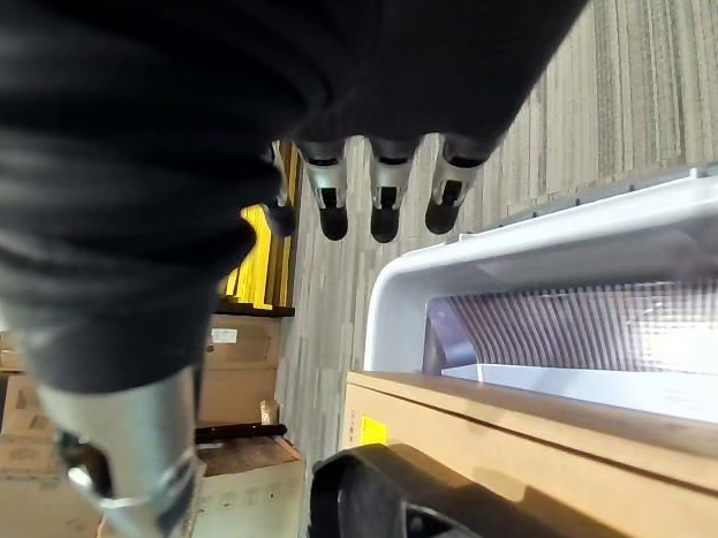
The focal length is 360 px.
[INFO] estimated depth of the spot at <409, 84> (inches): 3.1
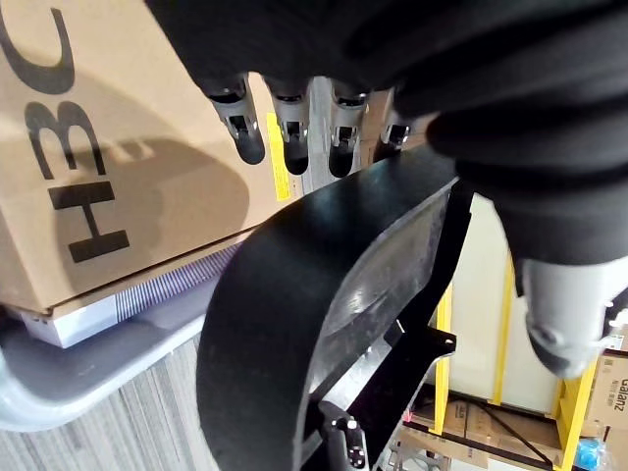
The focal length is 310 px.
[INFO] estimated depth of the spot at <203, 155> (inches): 10.5
